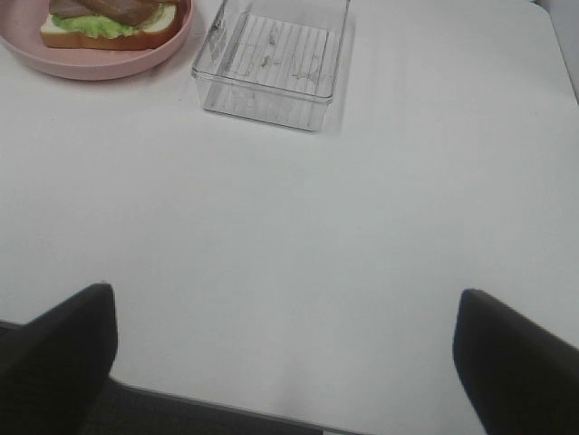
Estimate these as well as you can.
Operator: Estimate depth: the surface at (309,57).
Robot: Around 50.3 centimetres
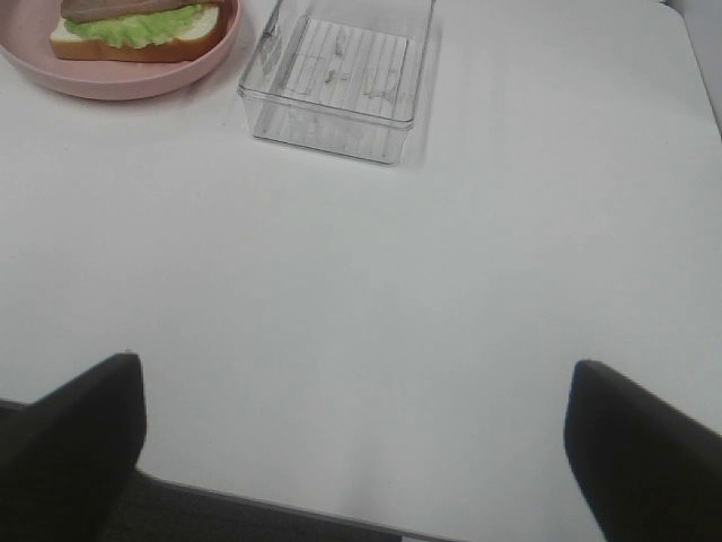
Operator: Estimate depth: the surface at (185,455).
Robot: Around 30.9 centimetres
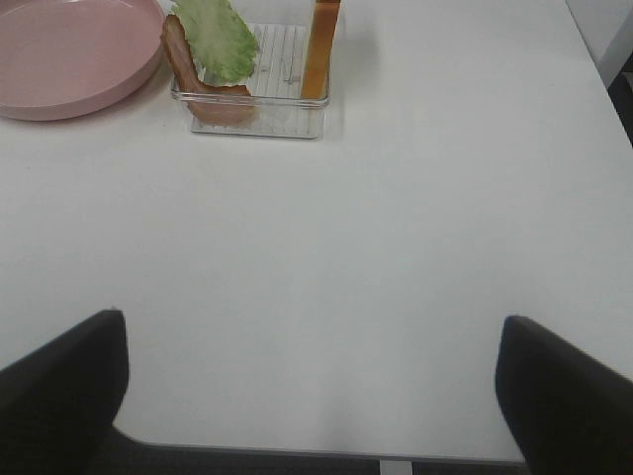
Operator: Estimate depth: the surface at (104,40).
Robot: Around 50.3 centimetres
